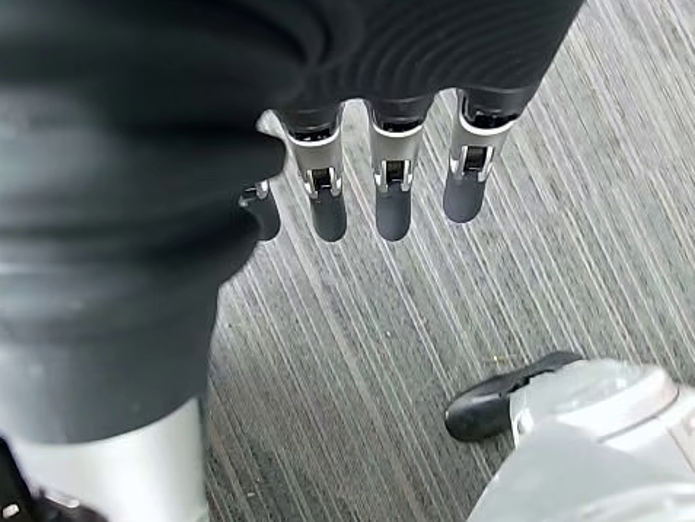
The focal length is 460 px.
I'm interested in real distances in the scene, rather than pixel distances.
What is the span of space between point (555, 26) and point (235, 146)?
6.6 cm

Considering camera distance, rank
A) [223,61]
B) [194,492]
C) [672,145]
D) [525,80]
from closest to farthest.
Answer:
1. [223,61]
2. [194,492]
3. [525,80]
4. [672,145]

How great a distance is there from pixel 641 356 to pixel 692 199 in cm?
20.5

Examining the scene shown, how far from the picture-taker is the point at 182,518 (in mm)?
78

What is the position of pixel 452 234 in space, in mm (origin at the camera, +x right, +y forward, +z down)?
(143, 625, -36)

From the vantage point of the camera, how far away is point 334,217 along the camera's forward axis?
19.8cm

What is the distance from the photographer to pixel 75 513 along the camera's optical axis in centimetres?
6.8

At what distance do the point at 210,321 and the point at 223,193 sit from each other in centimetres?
1.9

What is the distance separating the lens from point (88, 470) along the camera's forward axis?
0.216ft

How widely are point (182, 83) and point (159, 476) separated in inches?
2.26

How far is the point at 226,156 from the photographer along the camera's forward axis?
6.2cm

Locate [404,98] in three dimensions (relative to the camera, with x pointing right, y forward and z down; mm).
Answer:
(12, 100, -35)

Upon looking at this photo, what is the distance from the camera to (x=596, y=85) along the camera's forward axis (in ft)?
1.948

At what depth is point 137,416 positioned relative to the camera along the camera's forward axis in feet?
0.213

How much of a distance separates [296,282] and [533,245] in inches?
13.04

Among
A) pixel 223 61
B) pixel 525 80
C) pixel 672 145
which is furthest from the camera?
pixel 672 145

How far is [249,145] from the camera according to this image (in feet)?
0.217

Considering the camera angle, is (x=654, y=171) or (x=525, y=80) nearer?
(x=525, y=80)

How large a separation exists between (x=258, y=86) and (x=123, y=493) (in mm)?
62

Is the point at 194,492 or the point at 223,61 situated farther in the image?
the point at 194,492

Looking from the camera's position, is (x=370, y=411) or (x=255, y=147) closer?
(x=255, y=147)

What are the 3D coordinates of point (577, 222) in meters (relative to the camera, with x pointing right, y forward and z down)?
(0.298, 0.594, -0.049)

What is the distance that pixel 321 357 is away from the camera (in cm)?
66.3
